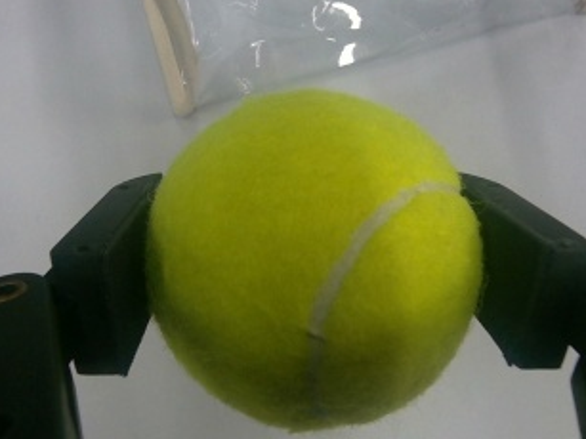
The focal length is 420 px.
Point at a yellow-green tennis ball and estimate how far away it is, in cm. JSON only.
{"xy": [315, 264], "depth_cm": 6.3}
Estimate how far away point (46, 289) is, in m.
0.069
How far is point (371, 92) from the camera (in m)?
0.242
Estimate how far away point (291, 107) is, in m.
0.079
